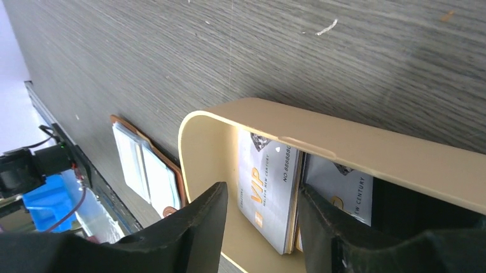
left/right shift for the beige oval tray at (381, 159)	Right by 4 centimetres
